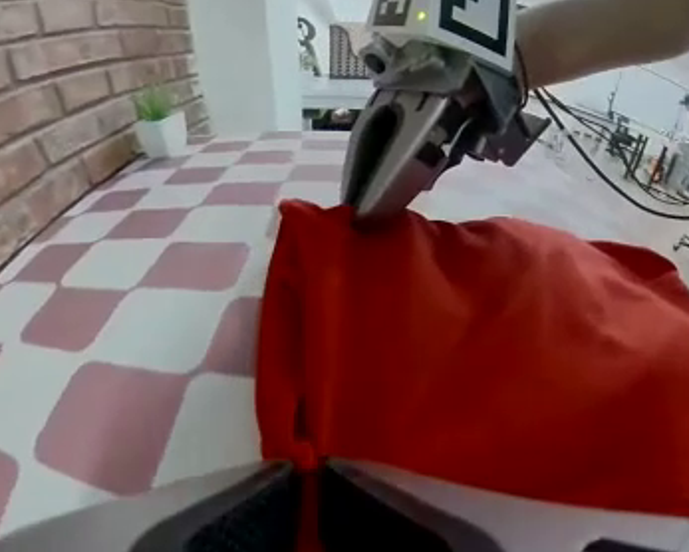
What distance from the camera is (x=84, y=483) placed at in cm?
9.3

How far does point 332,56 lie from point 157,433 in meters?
1.920

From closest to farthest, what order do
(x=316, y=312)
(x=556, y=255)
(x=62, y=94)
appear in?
(x=316, y=312) < (x=556, y=255) < (x=62, y=94)

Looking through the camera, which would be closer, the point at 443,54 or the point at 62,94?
the point at 443,54

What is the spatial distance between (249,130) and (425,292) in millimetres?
798

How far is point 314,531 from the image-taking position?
0.299ft

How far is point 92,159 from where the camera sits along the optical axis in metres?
0.359

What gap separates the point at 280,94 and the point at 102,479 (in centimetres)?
91.9

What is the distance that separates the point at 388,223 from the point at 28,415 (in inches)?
10.82

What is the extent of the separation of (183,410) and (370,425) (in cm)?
9.7

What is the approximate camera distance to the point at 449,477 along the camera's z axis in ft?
0.378

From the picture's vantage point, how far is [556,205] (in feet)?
1.254

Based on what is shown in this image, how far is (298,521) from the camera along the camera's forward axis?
91mm

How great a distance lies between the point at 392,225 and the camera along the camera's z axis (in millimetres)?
221

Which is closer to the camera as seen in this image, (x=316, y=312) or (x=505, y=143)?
(x=316, y=312)

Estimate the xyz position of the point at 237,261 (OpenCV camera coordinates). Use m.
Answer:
(-0.087, -0.013, 0.236)

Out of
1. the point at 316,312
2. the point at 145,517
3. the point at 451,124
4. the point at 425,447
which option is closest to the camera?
the point at 145,517

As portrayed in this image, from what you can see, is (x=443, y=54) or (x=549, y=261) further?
(x=549, y=261)

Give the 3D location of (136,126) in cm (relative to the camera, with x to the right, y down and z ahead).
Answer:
(-34.2, -26.8, 41.9)

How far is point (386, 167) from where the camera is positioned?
0.199 metres

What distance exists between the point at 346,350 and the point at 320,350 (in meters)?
0.013

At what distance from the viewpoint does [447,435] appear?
0.126 metres

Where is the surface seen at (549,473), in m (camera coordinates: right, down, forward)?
(0.106, 0.094, 0.119)
